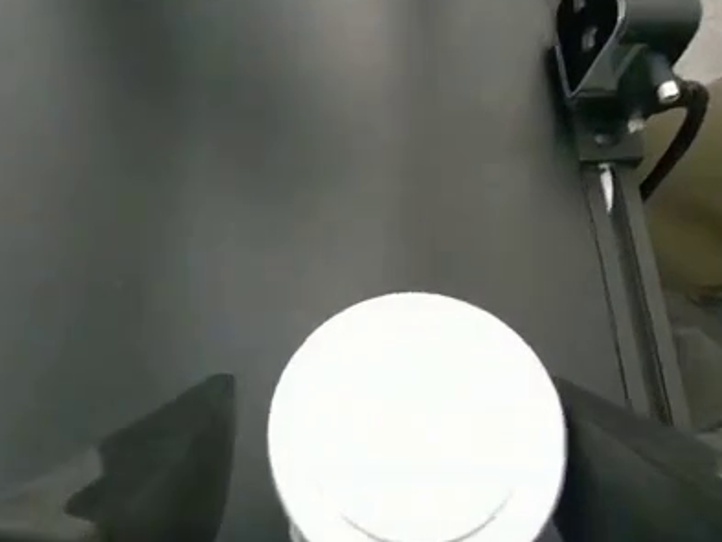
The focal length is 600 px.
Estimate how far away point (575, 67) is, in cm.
21.1
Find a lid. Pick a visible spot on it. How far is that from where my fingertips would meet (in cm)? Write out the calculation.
Where the fingertips would meet: pixel (383, 397), depth: about 11.0 cm
Lid: pixel (416, 434), depth: about 8.5 cm
Forward = object depth - fingertip depth = 8.5 - 11.0 = -2.5 cm
Right of the fingertips: about 0.2 cm
Down from the fingertips: about 0.1 cm
Total distance = sqrt(forward^2 + right^2 + down^2) = sqrt((-2.5)^2 + 0.2^2 + 0.1^2) = 2.5 cm
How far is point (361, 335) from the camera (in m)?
0.092
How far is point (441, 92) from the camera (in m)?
0.238
